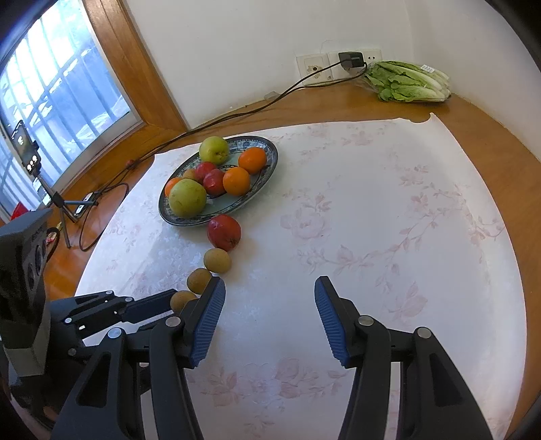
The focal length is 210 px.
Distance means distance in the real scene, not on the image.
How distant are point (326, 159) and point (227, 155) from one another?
14.1cm

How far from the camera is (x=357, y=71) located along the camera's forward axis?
431 millimetres

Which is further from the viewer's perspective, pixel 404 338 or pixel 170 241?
pixel 170 241

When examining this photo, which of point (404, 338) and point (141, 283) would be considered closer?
point (404, 338)

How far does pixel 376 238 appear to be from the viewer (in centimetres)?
16.5

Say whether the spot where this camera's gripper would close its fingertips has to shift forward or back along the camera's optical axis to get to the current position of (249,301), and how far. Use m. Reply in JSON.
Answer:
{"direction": "forward", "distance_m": 0.036}

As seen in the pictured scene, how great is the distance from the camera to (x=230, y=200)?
0.784ft

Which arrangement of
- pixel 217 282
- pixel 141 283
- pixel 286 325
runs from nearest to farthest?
pixel 217 282, pixel 286 325, pixel 141 283

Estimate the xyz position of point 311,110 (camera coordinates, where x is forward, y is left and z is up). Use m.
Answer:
(0.367, -0.076, 0.233)

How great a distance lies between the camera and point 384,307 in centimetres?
13.0

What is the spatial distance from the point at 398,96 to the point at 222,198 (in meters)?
0.41

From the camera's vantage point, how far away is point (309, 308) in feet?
0.49

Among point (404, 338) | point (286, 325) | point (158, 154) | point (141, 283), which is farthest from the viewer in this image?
point (158, 154)

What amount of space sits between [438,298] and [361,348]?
0.11 m

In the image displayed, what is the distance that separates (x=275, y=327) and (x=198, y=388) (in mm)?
86

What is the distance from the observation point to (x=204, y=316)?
8.3cm

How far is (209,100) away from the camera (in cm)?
45.0

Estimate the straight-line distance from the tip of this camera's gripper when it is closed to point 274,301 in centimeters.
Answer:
3.8

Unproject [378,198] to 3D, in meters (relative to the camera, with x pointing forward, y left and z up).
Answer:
(0.188, -0.105, 0.028)

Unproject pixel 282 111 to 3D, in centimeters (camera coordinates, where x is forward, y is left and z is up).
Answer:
(39.6, -2.0, 24.6)

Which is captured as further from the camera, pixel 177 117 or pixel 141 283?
pixel 177 117

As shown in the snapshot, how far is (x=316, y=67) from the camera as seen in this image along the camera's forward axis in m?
0.42

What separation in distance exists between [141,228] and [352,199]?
0.941 feet

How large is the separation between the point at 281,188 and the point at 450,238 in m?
0.19

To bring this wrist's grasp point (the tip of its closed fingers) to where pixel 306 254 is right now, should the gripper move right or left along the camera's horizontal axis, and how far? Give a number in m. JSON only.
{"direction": "right", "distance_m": 0.028}

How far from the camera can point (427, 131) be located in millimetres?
229

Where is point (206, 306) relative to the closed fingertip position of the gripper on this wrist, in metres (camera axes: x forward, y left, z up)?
(-0.040, 0.032, 0.000)
